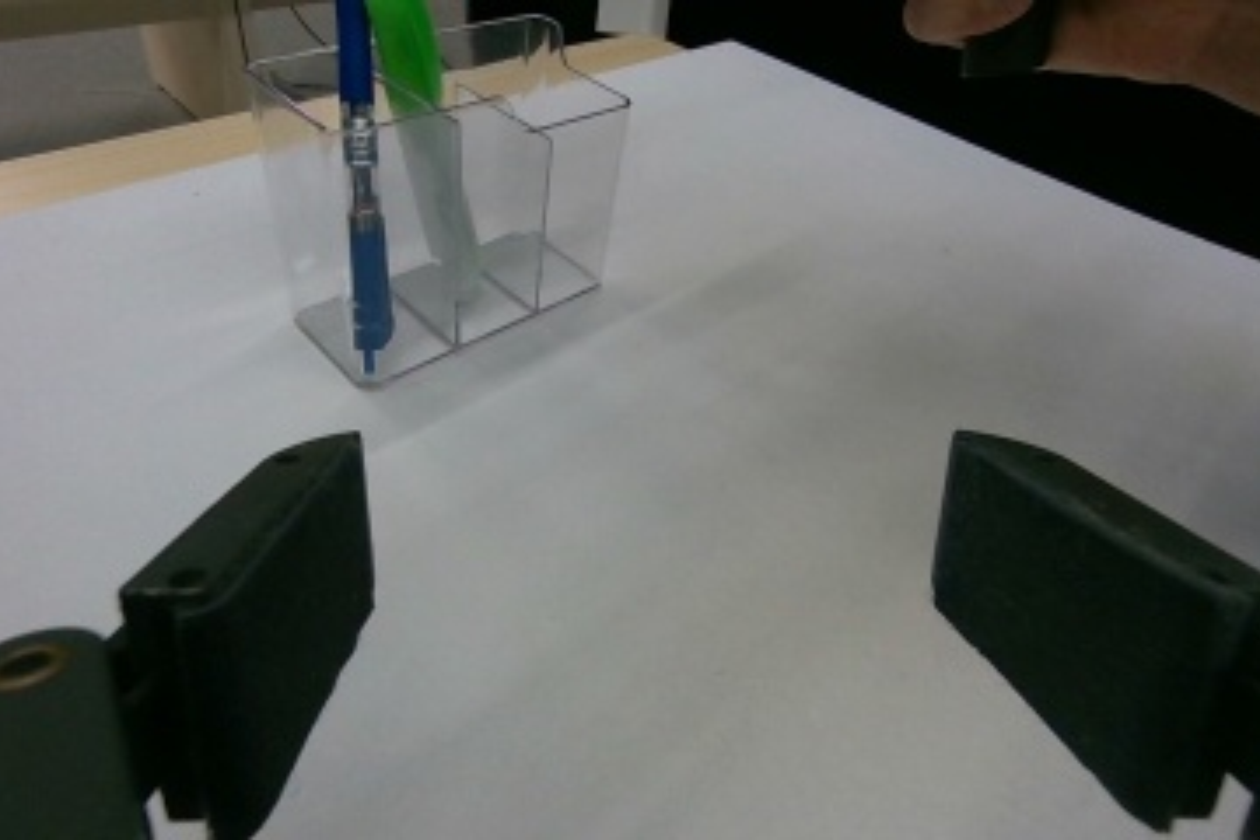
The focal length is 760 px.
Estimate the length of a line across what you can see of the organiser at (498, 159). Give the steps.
Physical span ≈ 13.3 cm
Edges: (278, 229), (619, 170)
Span in pixels = √((619 − 278)² + (229 − 170)²) = 346 px
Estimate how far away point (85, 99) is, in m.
1.86
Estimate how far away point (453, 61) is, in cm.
29.3
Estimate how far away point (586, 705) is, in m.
0.21
